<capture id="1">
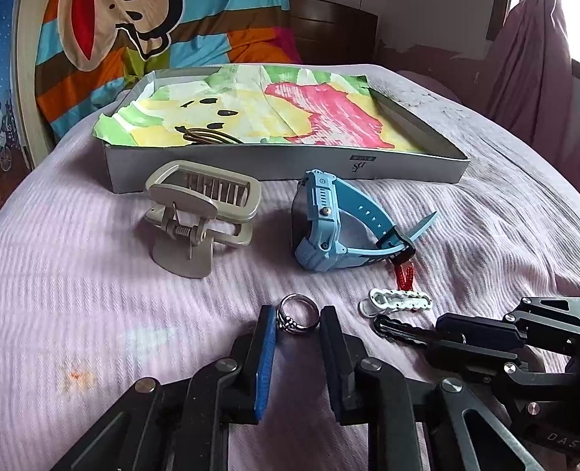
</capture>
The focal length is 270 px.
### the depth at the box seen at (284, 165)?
179 mm

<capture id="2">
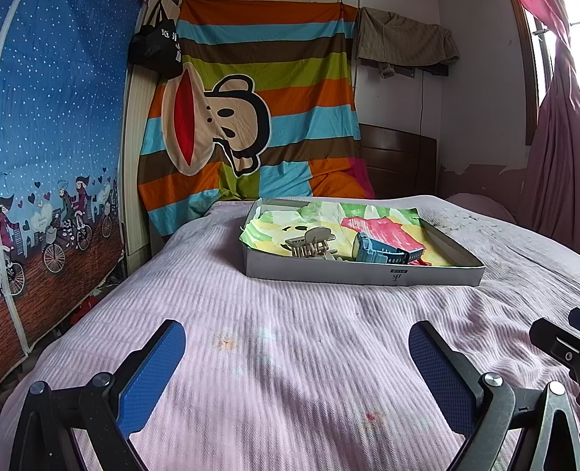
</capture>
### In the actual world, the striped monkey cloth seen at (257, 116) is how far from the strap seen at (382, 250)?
1406 mm

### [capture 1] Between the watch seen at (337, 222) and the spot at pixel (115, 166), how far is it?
138 mm

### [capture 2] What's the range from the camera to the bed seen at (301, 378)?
164 mm

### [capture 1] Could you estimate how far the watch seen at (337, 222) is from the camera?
132 mm

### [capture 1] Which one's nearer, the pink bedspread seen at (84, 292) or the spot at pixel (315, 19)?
the pink bedspread seen at (84, 292)

